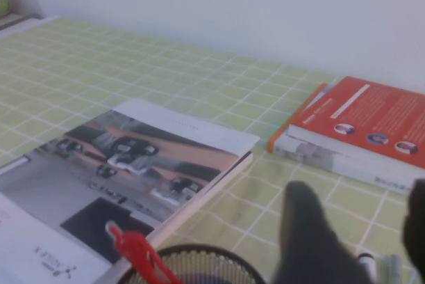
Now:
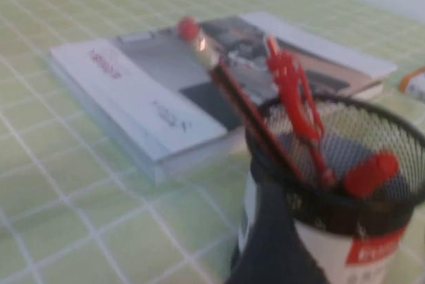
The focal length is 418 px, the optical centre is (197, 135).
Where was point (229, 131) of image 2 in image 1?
[113, 265]
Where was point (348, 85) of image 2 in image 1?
[218, 172]
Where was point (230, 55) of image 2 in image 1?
[109, 162]
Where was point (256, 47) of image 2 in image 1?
[134, 144]
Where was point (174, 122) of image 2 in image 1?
[58, 269]
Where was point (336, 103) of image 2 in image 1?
[187, 250]
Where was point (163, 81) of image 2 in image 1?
[44, 217]
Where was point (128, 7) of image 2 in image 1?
[3, 115]
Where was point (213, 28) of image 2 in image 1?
[90, 131]
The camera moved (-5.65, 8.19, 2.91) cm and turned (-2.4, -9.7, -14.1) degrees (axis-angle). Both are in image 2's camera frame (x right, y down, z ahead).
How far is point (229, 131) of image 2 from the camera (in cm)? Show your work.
Match in image 1: (113, 265)
Lens distortion: small
With the camera's turn undone = (113, 265) rotated by (2.4, 9.7, 14.1) degrees = (159, 228)
Parallax in y = 228 - 131 = 97 px
Pixels from centre = 228 - 135 = 93 px
Depth = (focal length · move down - pixels from centre · move ahead) / parallax = (418 · 8.19 - 93 · 2.91) / 97 = (3423.42 - 270.63) / 97 = 3152.79 / 97 = 32.5 cm
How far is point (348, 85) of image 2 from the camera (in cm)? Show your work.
Match in image 1: (218, 172)
Lens distortion: small
With the camera's turn undone = (218, 172) rotated by (2.4, 9.7, 14.1) degrees = (282, 168)
Parallax in y = 168 - 85 = 83 px
Pixels from centre = 168 - 135 = 33 px
Depth = (focal length · move down - pixels from centre · move ahead) / parallax = (418 · 8.19 - 33 · 2.91) / 83 = (3423.42 - 96.03) / 83 = 3327.39 / 83 = 40.1 cm
